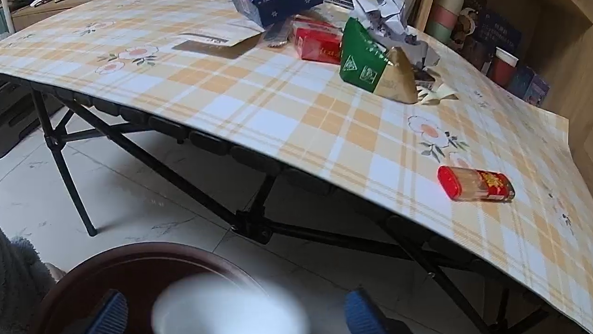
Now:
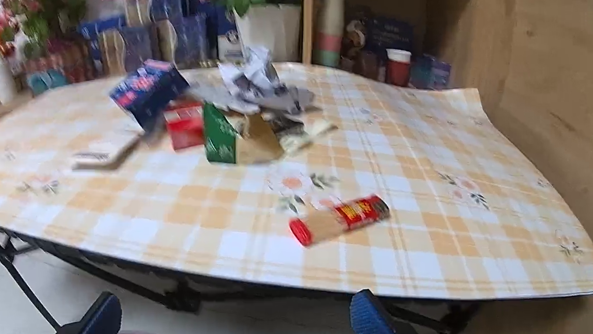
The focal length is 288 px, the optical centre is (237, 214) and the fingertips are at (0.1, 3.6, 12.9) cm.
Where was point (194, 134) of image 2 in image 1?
[325, 49]
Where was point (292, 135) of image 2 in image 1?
[423, 87]
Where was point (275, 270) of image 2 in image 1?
[427, 214]
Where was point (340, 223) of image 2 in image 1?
[480, 187]
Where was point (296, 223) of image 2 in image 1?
[448, 171]
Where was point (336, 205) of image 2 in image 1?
[473, 169]
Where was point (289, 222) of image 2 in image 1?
[439, 167]
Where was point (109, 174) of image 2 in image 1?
[224, 60]
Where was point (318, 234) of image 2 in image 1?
[465, 190]
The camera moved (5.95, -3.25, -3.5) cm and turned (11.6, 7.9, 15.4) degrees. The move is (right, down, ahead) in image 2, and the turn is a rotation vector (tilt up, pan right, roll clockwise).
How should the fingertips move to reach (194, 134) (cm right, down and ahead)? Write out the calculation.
Same point in image 1: (325, 49)
Lens distortion: too large to triangulate
Estimated depth ≈ 29.6 cm
Right of the camera ≈ -4.6 cm
Down from the camera ≈ -8.5 cm
Offset = (right, down, depth) − fingertips = (-4.6, -8.5, 29.6) − (0.1, 3.6, 12.9) = (-4.7, -12.1, 16.7) cm
Between the fingers? no
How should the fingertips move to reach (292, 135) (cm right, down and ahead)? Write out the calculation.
Same point in image 1: (423, 87)
Lens distortion: too large to triangulate
Estimated depth ≈ 30.6 cm
Right of the camera ≈ 6.1 cm
Down from the camera ≈ -8.8 cm
Offset = (right, down, depth) − fingertips = (6.1, -8.8, 30.6) − (0.1, 3.6, 12.9) = (6.0, -12.4, 17.7) cm
Between the fingers? no
